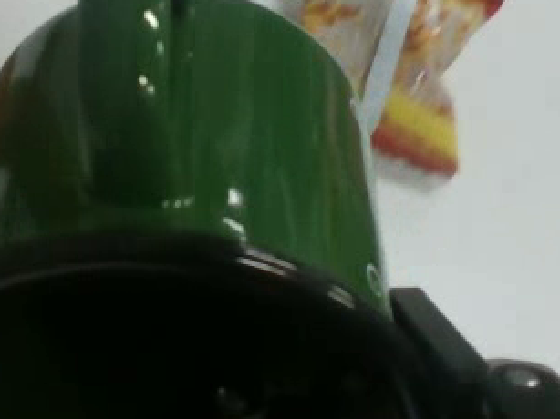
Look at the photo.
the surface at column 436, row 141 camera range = 43.5 centimetres
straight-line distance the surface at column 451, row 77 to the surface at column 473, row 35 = 2.8 centimetres
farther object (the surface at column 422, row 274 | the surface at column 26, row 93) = the surface at column 422, row 274
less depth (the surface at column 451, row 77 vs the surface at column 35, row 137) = the surface at column 35, row 137
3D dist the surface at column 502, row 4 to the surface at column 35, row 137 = 35.0 centimetres
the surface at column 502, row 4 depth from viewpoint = 46.3 centimetres
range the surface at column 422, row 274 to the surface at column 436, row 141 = 5.2 centimetres
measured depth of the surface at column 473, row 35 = 45.5 centimetres
